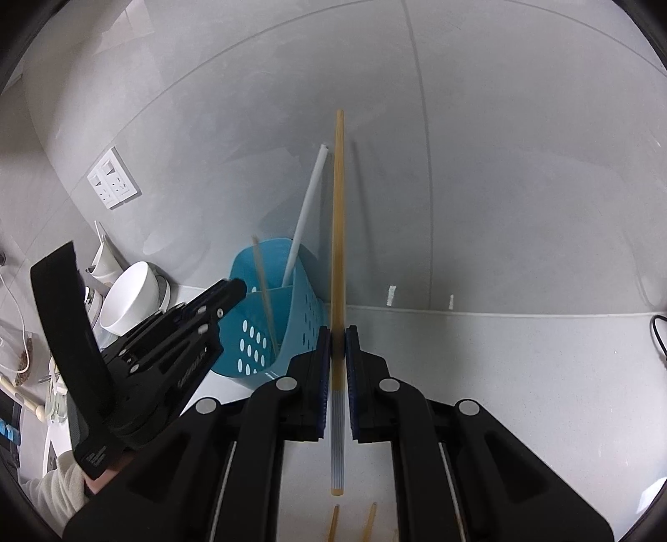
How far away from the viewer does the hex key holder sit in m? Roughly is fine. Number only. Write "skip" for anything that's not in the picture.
skip
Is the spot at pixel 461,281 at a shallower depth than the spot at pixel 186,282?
Yes
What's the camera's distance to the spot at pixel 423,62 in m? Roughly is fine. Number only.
0.11
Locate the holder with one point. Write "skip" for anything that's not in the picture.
262,329
